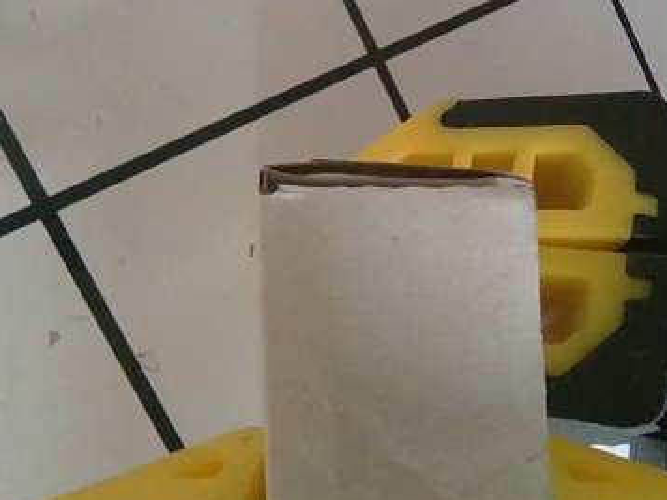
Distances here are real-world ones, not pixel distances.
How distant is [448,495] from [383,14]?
6.87 inches

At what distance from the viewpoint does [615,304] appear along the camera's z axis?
10.6 cm

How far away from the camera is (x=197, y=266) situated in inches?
7.58

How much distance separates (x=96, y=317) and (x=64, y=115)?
0.162 feet

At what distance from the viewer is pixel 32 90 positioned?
0.589 ft

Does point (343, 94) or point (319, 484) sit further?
point (343, 94)

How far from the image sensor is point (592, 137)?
0.384 feet

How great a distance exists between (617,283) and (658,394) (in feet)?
0.05

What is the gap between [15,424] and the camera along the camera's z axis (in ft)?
0.57

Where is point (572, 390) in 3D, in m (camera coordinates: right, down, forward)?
(0.034, 0.020, 0.104)

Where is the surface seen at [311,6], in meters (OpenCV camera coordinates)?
(-0.006, -0.069, 0.208)

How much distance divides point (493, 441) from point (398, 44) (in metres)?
0.17

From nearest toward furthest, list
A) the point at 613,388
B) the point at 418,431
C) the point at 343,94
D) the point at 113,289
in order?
the point at 418,431
the point at 613,388
the point at 113,289
the point at 343,94

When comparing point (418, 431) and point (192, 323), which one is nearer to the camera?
point (418, 431)

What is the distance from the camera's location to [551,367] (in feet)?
0.35

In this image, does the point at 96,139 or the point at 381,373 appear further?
the point at 96,139

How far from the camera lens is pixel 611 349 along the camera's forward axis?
0.341 feet

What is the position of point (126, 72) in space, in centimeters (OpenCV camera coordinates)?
(-5.2, -4.5, 18.8)

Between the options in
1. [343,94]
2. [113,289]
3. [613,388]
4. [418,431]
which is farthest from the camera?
[343,94]

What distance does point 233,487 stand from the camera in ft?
0.25

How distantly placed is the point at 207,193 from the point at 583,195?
0.349ft

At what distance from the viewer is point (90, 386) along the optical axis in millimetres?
182
